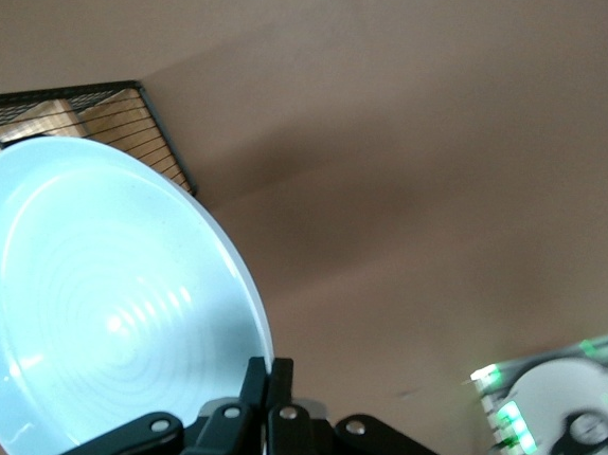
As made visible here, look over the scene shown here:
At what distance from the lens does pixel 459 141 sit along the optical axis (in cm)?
49.8

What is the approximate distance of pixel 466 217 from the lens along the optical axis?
1.754 feet

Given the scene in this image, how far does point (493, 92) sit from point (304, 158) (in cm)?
23.3

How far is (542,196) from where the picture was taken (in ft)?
1.686

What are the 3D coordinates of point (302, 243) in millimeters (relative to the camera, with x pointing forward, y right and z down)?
(572, -2, 23)

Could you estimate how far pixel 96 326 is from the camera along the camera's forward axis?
193 mm

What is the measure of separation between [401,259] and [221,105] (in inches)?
12.32

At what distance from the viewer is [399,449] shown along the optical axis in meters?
0.100

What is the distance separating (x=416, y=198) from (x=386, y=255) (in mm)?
90

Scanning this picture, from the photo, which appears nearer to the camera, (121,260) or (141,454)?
(141,454)

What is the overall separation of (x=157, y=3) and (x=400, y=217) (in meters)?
0.391

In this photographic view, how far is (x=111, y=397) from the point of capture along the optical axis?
19.8 centimetres

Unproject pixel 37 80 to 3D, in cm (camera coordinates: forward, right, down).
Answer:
(51.7, -33.9, -18.6)

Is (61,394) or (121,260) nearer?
(121,260)

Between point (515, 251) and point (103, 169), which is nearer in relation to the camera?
point (103, 169)

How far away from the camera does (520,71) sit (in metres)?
0.462

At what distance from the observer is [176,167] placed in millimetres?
535

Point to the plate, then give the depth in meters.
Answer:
(97, 309), 0.191 meters
